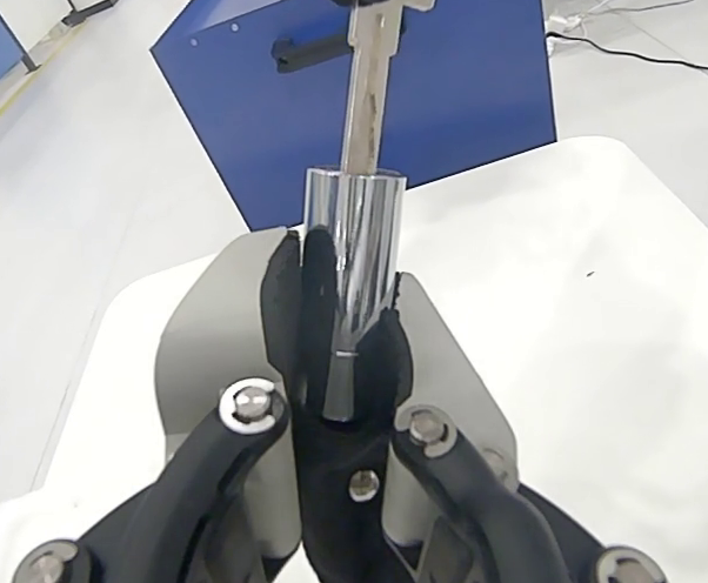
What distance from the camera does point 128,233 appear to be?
208.1 centimetres

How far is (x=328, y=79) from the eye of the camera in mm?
614

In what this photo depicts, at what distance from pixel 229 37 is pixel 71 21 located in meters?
6.253

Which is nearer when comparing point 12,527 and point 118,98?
point 12,527

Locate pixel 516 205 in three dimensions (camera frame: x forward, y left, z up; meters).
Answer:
(0.556, -0.160, 0.085)

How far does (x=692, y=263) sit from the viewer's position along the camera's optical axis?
1.430ft

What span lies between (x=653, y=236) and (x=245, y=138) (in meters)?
0.449

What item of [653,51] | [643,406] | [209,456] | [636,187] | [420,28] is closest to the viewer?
[209,456]

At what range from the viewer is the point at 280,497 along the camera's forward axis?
0.089m

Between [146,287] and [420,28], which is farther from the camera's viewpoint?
[146,287]

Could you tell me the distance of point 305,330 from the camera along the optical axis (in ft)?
0.368

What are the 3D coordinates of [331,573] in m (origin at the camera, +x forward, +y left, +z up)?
(0.116, 0.005, -0.058)

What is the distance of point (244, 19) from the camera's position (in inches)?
22.73

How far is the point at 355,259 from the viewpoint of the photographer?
108 millimetres

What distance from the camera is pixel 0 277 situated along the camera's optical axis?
2155mm

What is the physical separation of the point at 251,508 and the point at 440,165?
0.628 metres

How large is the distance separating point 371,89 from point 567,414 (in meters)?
0.329

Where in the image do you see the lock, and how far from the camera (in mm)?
[359, 230], 107 mm

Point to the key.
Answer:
(368, 92)
